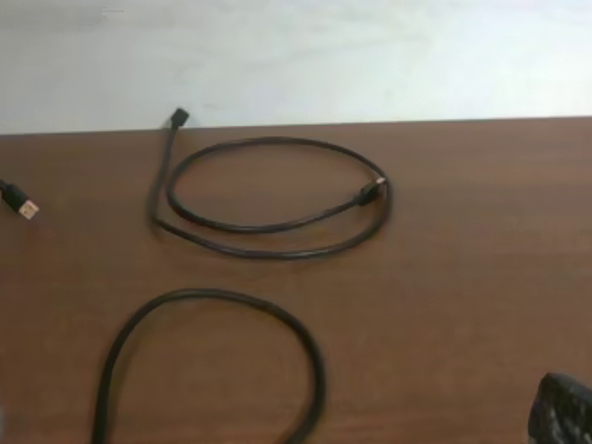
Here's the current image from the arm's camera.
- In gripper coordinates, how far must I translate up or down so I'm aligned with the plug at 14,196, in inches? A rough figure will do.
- down by 5 in
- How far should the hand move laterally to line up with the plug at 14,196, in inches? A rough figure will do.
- left by 9 in
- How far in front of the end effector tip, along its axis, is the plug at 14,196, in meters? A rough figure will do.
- 0.35 m
